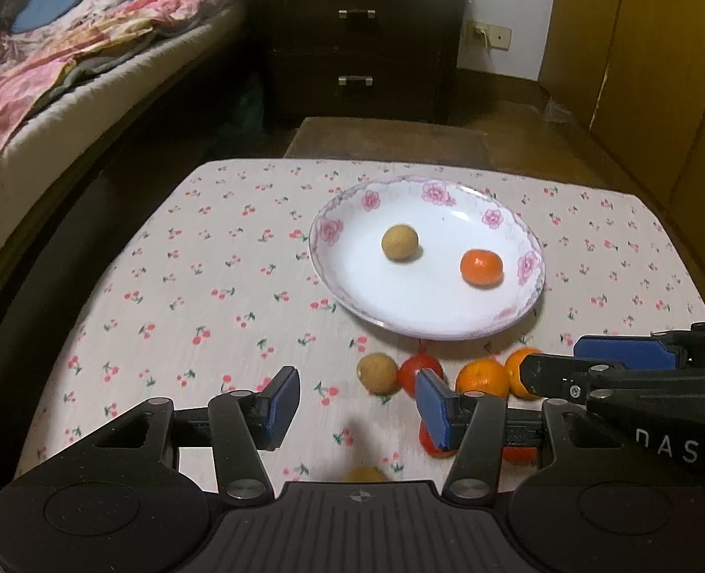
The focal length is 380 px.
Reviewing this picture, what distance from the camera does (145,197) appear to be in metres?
0.441

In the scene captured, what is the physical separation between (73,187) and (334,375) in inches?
12.74

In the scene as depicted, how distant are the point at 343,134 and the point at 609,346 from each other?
0.462 m

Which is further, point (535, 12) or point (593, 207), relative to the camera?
point (535, 12)

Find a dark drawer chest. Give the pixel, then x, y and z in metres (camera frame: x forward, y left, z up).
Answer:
(361,38), at (0.864, -0.022, 0.666)

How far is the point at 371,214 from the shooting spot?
1.137ft

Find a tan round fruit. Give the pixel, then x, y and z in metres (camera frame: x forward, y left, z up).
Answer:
(399,244), at (0.300, -0.038, 0.034)

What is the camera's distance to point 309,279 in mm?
309

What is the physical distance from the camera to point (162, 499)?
5.4 cm

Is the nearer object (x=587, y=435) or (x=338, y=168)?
(x=587, y=435)

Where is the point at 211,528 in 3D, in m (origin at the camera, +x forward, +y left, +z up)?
(0.051, 0.024, -0.041)

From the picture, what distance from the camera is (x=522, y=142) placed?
1.098 meters

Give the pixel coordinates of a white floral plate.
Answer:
(443,322)

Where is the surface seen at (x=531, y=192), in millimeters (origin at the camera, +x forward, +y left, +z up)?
(393, -205, 109)

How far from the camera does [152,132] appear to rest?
456mm

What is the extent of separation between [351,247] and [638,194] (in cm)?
92.0

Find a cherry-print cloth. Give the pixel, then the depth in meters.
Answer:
[199, 272], 0.311 meters

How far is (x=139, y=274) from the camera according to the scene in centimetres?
30.6

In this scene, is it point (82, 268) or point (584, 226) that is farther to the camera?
point (584, 226)

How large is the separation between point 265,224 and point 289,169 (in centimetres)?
10.0

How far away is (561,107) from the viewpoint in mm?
1121

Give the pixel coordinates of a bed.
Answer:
[57,73]

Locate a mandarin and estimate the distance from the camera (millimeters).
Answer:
[482, 267], 283 millimeters
